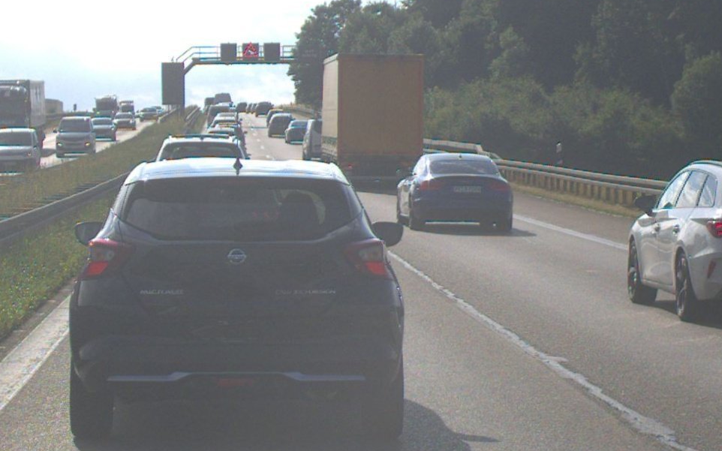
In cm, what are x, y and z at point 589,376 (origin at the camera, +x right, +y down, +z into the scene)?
(156, 102, 1763)

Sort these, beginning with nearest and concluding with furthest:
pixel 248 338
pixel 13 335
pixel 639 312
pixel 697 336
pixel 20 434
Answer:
pixel 248 338
pixel 20 434
pixel 13 335
pixel 697 336
pixel 639 312

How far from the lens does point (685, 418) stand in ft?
48.8

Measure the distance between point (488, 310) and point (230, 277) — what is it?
11.6 meters

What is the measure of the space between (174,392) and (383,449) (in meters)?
1.15

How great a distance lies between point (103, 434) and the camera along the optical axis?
12958 mm

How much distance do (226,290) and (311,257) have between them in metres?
0.47

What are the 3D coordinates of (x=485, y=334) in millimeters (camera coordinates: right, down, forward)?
(1031, 895, 21389)

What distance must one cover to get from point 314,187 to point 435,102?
6330cm

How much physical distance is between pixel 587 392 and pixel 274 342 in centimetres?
407

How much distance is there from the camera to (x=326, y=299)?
12.8 metres

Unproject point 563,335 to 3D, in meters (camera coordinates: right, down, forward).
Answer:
(1.66, 0.89, 21.13)

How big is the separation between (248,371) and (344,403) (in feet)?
2.16

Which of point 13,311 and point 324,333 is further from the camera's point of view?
point 13,311

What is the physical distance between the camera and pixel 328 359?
12781 mm

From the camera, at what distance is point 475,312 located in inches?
938

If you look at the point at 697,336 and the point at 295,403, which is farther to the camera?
the point at 697,336

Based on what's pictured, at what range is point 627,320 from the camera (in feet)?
75.5

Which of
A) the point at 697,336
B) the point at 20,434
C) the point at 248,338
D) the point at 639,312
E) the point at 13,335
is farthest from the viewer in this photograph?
the point at 639,312

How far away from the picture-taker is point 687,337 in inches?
842

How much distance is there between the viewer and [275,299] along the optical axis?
12862mm

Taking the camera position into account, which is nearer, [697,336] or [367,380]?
[367,380]

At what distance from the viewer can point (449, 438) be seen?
1332cm
